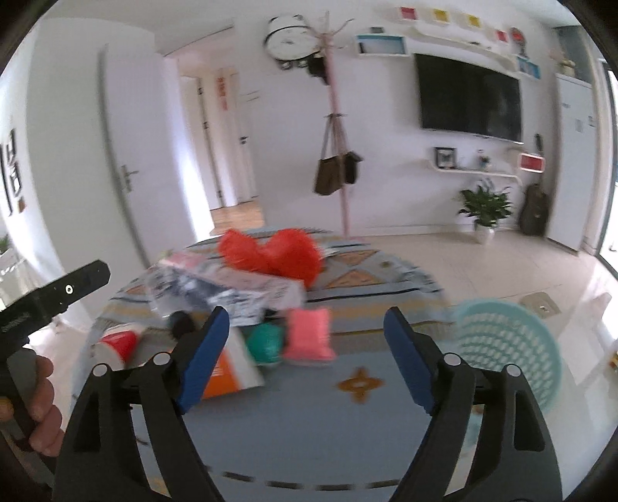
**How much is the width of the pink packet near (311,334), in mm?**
About 46 millimeters, judging by the image.

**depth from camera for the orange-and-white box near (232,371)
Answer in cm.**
Somewhere near 19.0 centimeters.

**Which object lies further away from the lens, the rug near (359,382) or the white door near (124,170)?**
The white door is deeper.

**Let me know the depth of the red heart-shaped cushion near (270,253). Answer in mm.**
Depth: 292 millimeters.

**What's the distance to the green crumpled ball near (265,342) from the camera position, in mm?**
228 millimeters, roughly.

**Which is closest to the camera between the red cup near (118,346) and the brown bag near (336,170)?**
The closer one is the red cup.

